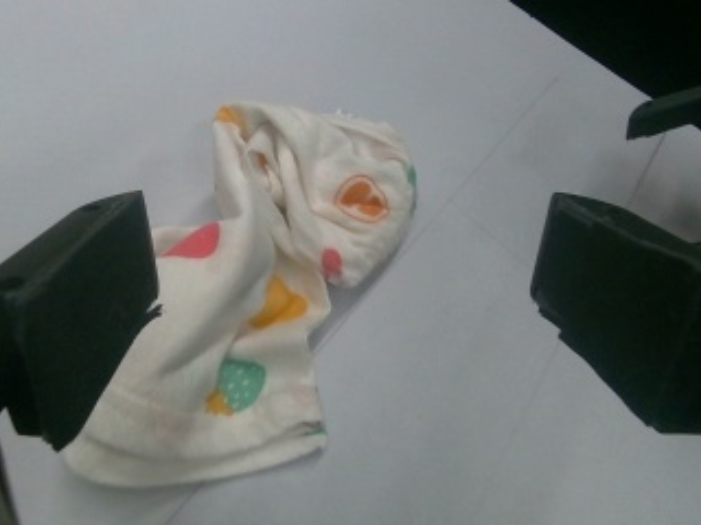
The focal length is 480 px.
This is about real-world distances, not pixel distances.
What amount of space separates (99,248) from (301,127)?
146mm

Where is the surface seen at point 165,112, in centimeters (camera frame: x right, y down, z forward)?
(-9.9, -8.0, 24.6)

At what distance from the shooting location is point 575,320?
0.092 m

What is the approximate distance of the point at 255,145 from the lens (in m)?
0.195

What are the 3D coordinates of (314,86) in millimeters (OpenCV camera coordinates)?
(-23, -108, 291)

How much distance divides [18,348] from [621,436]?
0.265 meters

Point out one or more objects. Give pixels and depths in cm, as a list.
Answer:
- cloth (285, 296): 20.0 cm

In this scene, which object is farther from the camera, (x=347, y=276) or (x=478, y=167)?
(x=478, y=167)

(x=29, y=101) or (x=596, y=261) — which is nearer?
(x=596, y=261)

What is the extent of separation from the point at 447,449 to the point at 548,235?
140 millimetres

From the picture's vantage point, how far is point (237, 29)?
295 millimetres

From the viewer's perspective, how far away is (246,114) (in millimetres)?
205

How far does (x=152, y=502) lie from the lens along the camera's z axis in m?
0.161

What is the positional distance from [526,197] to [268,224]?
0.606ft

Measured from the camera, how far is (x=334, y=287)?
0.228 metres

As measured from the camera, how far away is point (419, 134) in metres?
0.301

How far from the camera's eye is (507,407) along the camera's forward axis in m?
0.229

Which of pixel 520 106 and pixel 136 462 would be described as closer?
pixel 136 462
